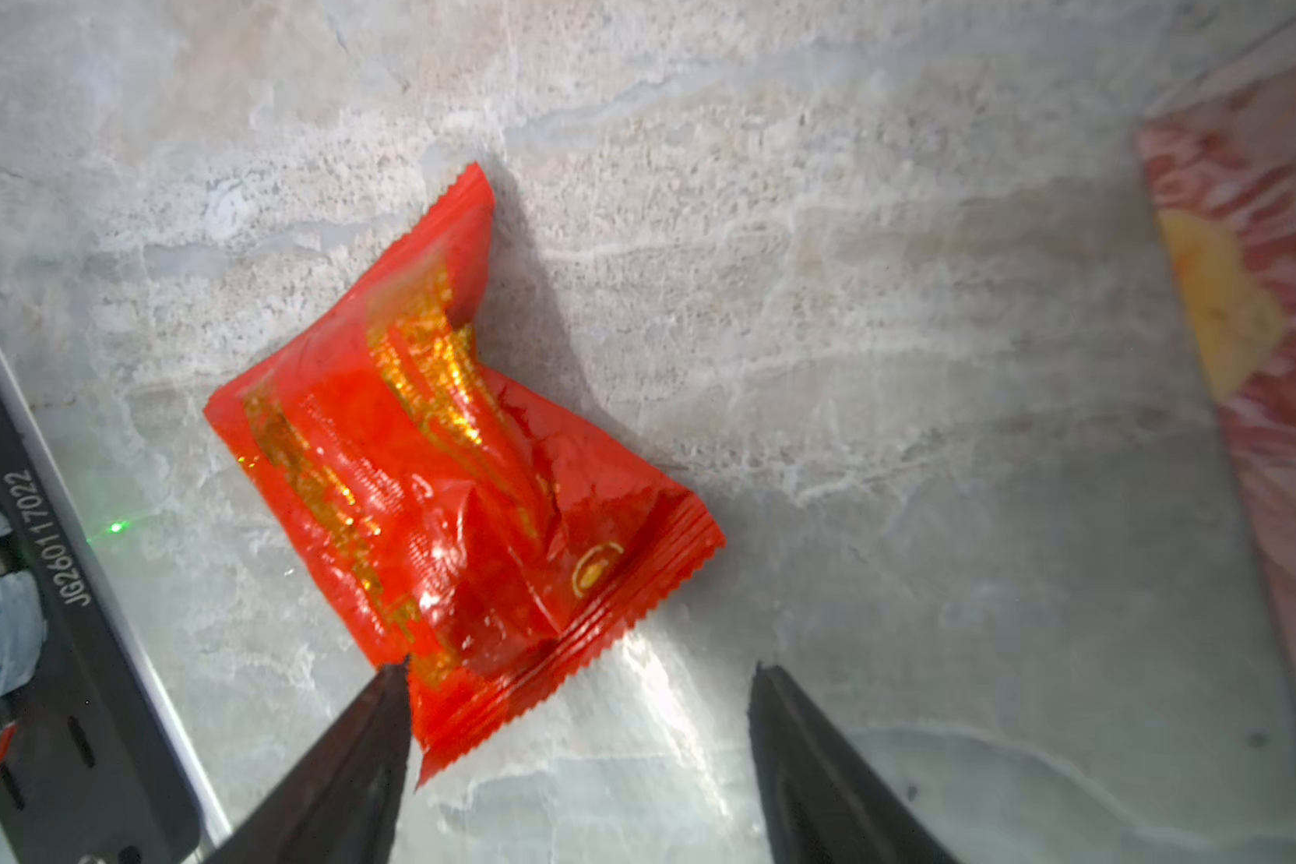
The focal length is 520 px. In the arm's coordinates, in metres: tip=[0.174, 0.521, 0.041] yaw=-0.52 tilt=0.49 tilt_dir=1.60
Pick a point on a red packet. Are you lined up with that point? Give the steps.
Red packet: at (489, 537)
Going straight down, the gripper lands at: (592, 660)
Gap right in the image ≈ -0.018 m
Gap up in the image ≈ 0.025 m
Image right, in the arm's axes = (cos(yaw), sin(yaw)) = (cos(-0.52), sin(-0.52)) = (0.868, -0.497)
Image up, in the arm's axes = (-sin(yaw), cos(yaw)) = (0.497, 0.868)
Move = gap right × image right + gap up × image up = -0.018 × (0.868, -0.497) + 0.025 × (0.497, 0.868) = (-0.003, 0.031) m
Target = tip + move = (0.174, 0.521) + (-0.003, 0.031) = (0.171, 0.552) m
Distance to move = √((-0.003)² + 0.031²) = 0.031 m
Lined up (within 0.02 m)? 0.031 ≥ 0.02, so no
